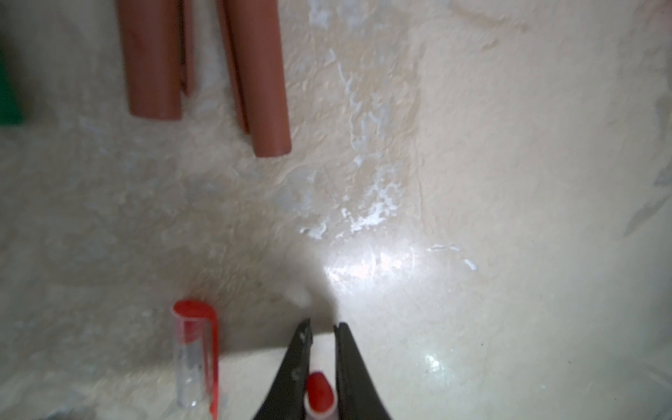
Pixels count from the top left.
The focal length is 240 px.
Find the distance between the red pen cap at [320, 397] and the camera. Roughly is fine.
72 mm
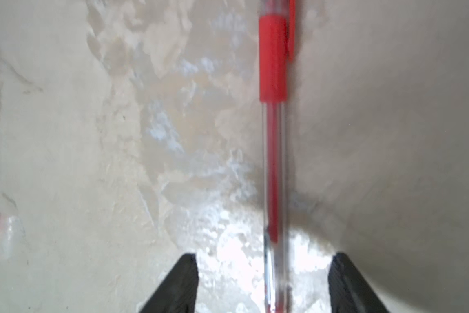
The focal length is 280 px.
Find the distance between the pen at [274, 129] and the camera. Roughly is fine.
111 mm
